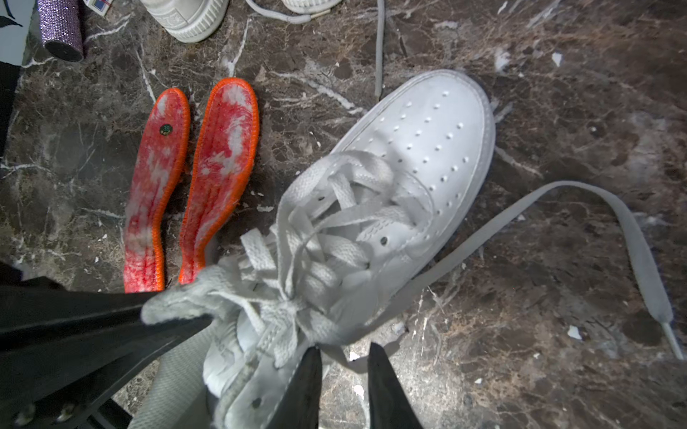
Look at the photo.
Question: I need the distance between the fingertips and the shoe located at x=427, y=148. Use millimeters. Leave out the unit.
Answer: 105

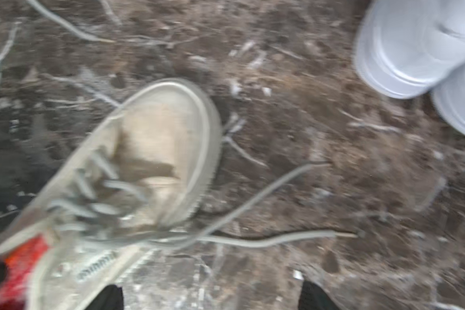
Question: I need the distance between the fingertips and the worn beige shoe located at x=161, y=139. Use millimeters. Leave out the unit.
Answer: 130

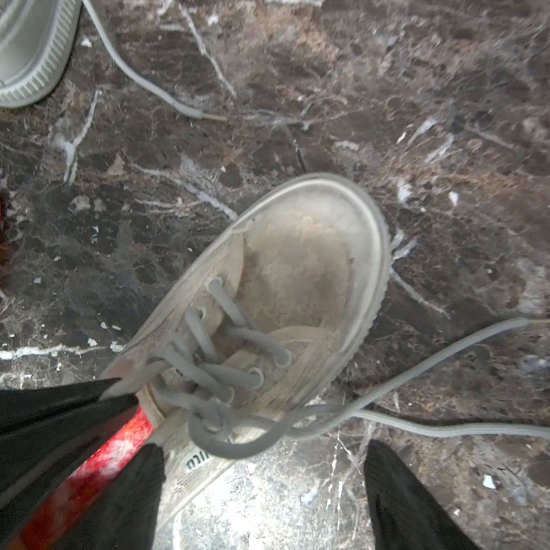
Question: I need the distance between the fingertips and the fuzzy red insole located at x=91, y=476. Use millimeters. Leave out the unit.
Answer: 147

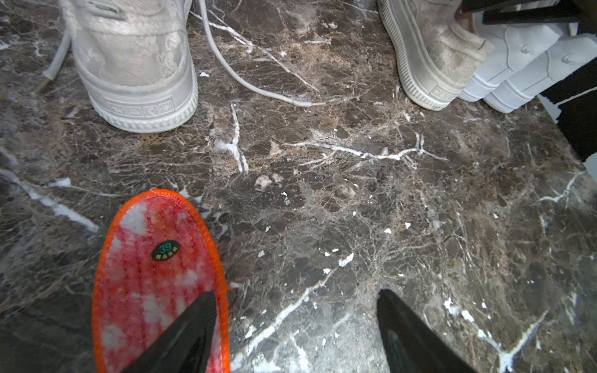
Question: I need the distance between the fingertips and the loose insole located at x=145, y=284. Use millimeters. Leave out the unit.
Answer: 105

